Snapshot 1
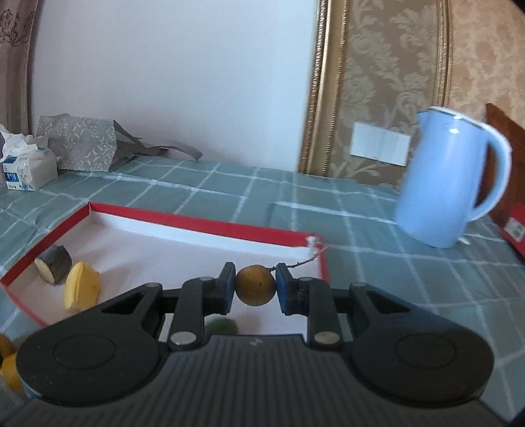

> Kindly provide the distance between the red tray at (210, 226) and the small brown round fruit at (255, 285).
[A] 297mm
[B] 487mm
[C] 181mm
[C]
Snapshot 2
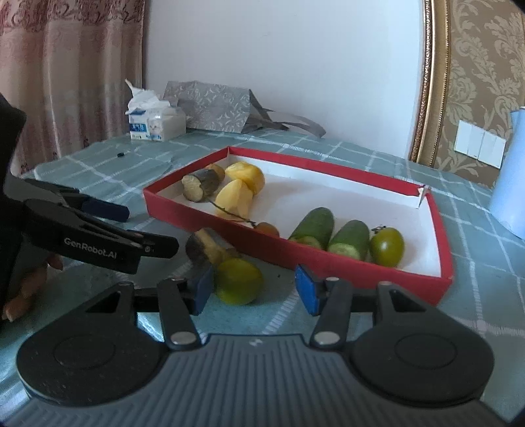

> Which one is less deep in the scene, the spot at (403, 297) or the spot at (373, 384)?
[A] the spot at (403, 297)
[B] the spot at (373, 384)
[B]
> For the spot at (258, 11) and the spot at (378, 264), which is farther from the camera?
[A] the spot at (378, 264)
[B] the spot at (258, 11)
[B]
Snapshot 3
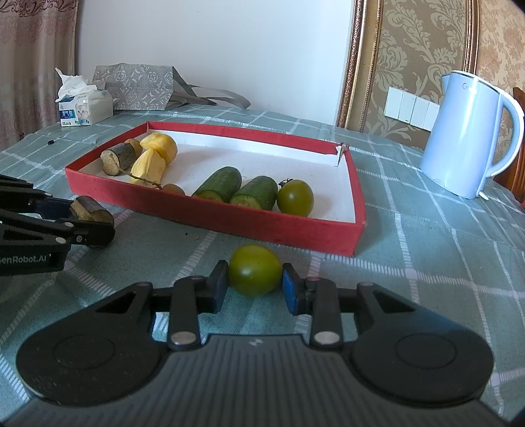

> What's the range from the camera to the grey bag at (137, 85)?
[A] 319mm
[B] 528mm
[B]
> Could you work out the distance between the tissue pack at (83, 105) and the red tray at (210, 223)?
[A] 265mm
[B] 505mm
[B]
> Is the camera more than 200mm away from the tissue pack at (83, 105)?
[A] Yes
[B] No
[A]
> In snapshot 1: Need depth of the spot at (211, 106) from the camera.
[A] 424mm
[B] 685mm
[B]
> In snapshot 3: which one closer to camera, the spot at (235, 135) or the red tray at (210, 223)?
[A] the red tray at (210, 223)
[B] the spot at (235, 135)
[A]
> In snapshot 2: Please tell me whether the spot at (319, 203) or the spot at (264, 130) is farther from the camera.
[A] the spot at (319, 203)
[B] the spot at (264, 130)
[B]
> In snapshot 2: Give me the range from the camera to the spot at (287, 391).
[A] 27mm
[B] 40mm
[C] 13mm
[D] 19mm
[B]
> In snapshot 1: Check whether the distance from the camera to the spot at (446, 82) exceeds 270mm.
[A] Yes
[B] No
[A]
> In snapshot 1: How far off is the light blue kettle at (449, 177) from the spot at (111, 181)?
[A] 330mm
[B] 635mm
[B]
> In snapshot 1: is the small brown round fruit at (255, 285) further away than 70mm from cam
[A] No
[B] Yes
[B]
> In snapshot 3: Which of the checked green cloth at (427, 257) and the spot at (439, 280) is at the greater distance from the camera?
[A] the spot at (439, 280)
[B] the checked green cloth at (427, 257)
[B]
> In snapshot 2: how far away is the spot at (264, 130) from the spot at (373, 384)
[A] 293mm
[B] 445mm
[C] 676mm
[C]
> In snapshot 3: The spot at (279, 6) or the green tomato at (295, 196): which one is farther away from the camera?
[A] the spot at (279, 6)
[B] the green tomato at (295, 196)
[A]
